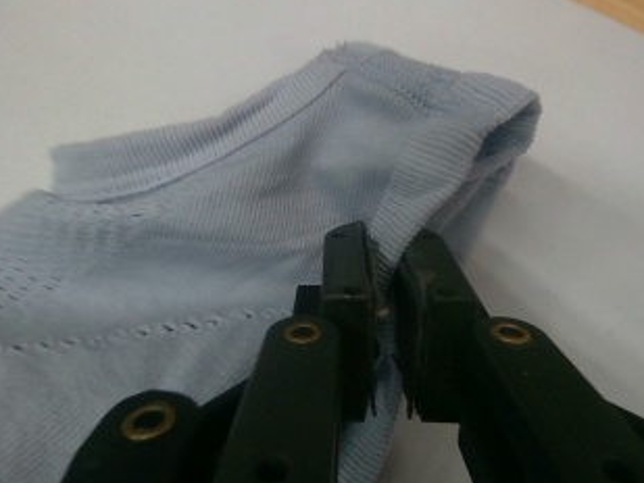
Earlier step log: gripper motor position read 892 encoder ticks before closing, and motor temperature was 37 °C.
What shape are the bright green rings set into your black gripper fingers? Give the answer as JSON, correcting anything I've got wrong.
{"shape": "round", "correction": "the rings are brass-coloured, not bright green"}
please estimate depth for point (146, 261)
4.8 in.
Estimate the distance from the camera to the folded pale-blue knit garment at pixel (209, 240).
4.7 in.
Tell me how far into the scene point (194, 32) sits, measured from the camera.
6.8 in.
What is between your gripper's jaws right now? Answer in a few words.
The edge of a fabric item
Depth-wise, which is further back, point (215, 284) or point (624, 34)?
Point (624, 34).
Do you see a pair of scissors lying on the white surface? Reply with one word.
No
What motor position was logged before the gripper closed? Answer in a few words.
892 encoder ticks
